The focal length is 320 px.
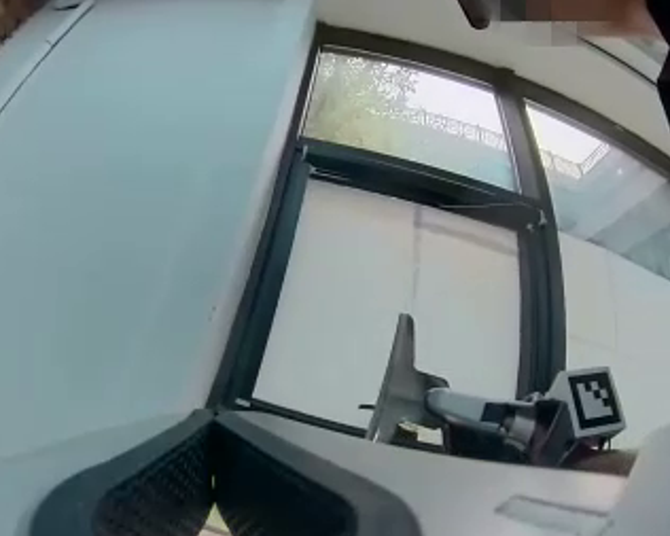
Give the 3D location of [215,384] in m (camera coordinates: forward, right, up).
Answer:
(0.719, -0.274, -0.291)

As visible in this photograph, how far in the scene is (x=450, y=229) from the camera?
113.4cm

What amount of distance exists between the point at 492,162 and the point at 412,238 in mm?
565

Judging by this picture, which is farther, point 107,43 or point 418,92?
point 418,92

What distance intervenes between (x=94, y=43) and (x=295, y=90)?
2.569 feet

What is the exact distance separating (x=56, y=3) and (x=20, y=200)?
1264 mm

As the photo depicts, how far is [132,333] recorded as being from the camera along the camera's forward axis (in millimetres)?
492

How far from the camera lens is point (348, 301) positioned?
3.146 feet

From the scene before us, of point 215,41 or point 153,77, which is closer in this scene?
point 153,77

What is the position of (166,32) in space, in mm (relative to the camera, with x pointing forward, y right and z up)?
(855, -522, 847)

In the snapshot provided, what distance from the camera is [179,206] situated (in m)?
0.61

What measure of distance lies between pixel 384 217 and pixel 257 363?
61.9 centimetres

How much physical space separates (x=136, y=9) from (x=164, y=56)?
455 millimetres

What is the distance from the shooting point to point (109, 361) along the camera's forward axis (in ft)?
1.53

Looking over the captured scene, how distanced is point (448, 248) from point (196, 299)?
33.26 inches

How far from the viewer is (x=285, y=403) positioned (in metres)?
0.82

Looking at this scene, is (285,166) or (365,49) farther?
(365,49)

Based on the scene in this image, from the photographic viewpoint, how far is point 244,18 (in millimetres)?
944

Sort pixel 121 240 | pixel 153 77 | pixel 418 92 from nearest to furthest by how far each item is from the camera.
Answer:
pixel 121 240
pixel 153 77
pixel 418 92

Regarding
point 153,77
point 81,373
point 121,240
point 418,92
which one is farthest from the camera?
point 418,92

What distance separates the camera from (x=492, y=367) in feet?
3.25

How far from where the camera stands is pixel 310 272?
3.167 ft

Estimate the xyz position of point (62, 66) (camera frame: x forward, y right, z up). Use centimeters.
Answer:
(72.0, -88.8, 73.9)
